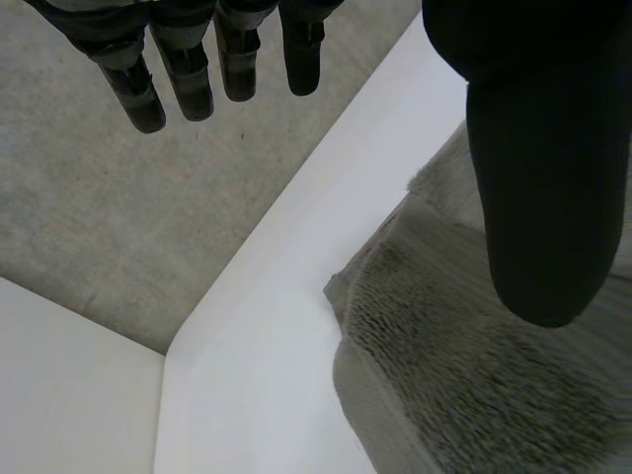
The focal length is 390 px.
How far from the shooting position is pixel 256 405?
0.326 metres

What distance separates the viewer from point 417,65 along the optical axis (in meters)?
0.492

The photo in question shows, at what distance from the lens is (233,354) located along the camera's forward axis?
42.0cm

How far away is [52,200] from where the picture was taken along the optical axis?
534 mm

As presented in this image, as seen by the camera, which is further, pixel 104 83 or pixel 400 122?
pixel 104 83

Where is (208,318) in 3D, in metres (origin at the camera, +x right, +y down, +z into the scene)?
(-0.153, 0.111, 0.550)

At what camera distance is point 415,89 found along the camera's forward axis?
455 millimetres

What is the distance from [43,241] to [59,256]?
1.13 inches

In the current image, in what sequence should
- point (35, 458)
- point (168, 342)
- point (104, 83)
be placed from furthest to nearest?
point (168, 342) → point (104, 83) → point (35, 458)

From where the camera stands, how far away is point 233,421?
340 mm

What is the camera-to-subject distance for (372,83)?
585 mm

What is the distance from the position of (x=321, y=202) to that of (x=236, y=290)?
16.9 centimetres

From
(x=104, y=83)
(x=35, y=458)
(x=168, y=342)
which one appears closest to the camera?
(x=35, y=458)

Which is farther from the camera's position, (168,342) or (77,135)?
(168,342)

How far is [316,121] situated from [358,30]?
0.153 meters

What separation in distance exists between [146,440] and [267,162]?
408mm

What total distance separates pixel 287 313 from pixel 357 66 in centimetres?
42.4

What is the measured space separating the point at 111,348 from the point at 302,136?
424mm

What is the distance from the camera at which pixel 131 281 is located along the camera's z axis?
1.959 ft

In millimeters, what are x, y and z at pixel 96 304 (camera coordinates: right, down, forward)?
(-339, 99, 591)

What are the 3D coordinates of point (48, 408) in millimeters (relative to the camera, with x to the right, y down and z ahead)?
(-285, 179, 409)

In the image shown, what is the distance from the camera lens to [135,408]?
1.590 ft

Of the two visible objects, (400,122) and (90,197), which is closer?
(400,122)
